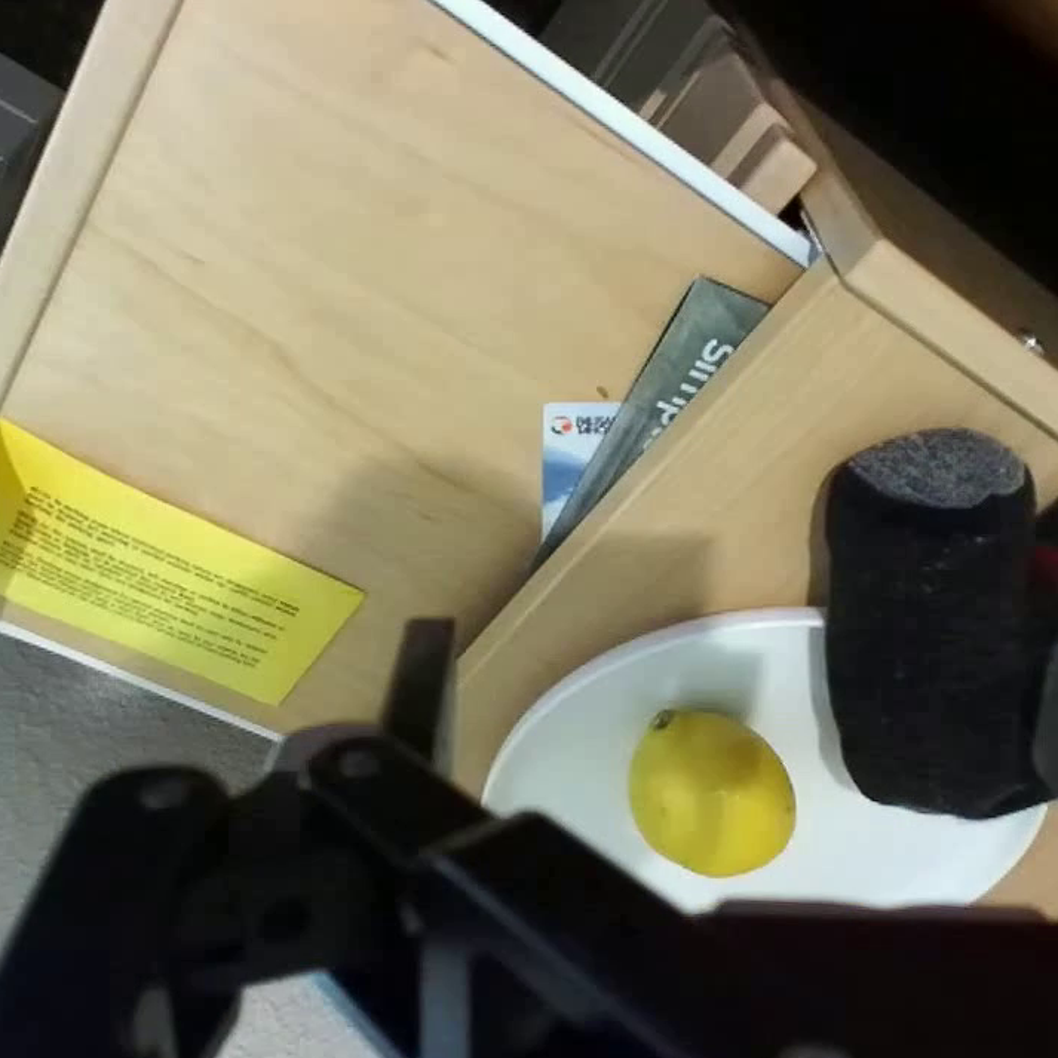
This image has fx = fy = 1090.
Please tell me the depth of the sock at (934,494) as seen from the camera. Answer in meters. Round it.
The depth is 0.39 m.

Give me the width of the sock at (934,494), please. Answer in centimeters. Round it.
It measures about 7 cm.

